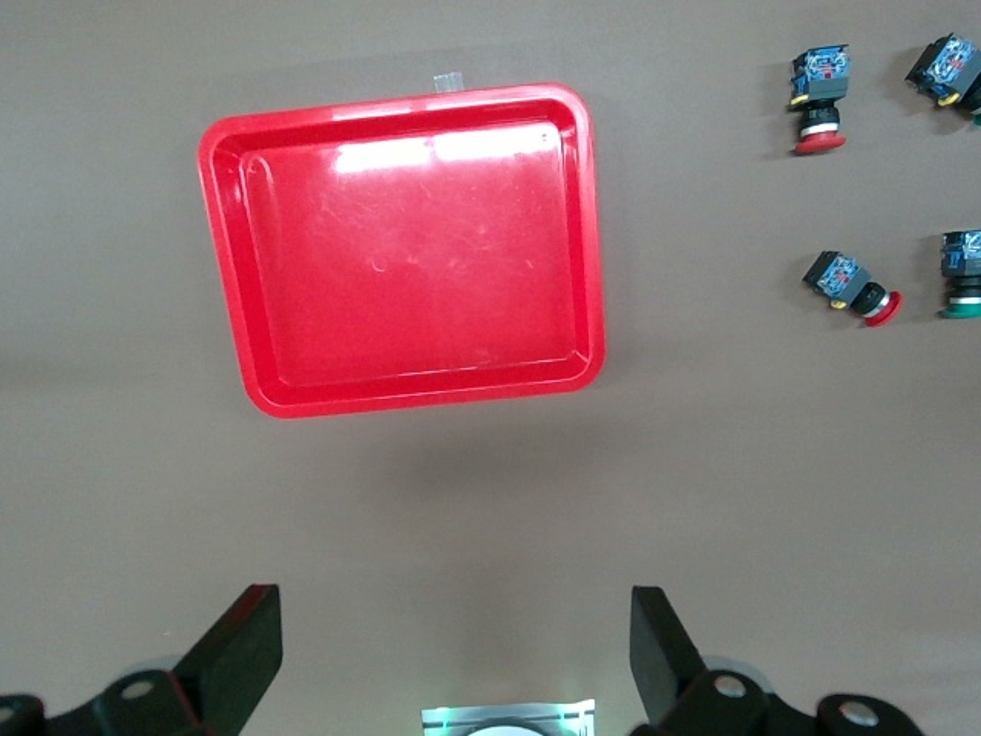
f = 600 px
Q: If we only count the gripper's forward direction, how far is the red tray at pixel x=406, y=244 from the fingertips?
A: 390 mm.
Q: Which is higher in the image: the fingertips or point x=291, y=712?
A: The fingertips.
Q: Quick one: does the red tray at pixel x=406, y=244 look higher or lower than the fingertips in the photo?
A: Higher.
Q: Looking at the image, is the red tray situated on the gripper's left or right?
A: Left.
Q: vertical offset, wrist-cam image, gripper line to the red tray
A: 147 mm up.
